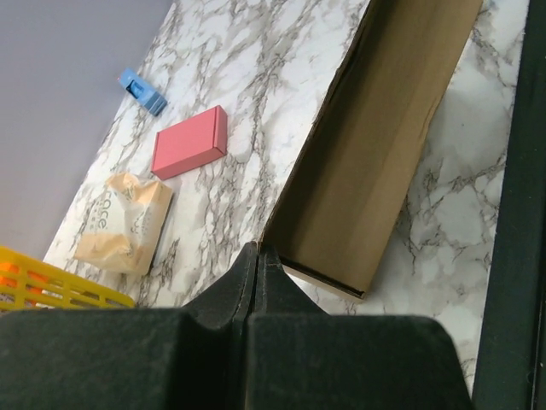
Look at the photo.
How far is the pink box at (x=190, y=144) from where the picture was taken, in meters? 0.508 m
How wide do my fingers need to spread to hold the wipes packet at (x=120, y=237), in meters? 0.103 m
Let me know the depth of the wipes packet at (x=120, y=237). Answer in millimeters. 445 mm
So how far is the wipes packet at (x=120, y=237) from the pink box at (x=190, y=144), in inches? 6.6 in
